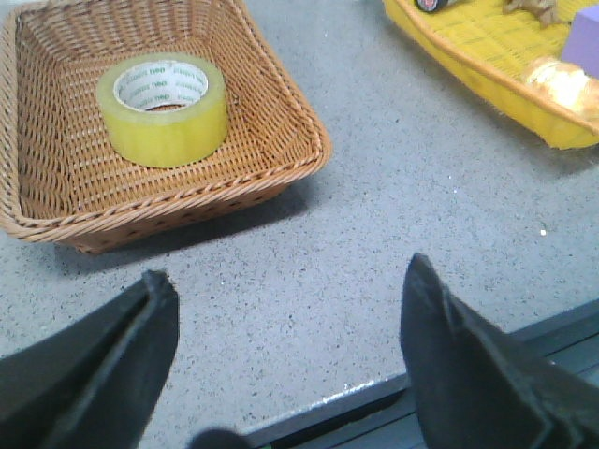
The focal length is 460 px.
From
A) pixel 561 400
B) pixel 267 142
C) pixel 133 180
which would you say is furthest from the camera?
pixel 267 142

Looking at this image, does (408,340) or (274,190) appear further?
(274,190)

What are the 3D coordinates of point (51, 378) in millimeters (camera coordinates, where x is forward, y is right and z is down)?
(67, -36, 25)

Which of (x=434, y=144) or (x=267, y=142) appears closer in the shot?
(x=267, y=142)

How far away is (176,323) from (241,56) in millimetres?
419

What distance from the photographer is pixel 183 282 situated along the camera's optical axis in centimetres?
35.1

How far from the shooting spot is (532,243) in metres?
0.39

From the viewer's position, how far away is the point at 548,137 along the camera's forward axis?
0.43 metres

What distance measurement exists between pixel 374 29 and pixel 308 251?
379mm

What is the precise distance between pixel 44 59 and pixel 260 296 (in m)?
0.36

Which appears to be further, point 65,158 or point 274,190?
point 65,158

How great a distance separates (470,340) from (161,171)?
367mm

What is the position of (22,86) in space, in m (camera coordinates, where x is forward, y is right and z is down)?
(0.416, -0.249, -0.105)

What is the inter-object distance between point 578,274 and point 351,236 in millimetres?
182

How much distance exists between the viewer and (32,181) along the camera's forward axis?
1.145ft

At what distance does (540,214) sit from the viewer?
0.41 meters

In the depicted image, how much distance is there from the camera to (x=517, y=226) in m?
0.40

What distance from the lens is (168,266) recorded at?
36.0cm

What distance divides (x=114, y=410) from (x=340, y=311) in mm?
270

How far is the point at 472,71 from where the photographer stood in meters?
0.47

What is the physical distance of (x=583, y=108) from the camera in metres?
0.44

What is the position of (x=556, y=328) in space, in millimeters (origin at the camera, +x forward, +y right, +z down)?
(357, 198, 96)

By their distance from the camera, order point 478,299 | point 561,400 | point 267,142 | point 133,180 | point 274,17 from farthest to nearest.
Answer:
point 274,17
point 267,142
point 133,180
point 478,299
point 561,400
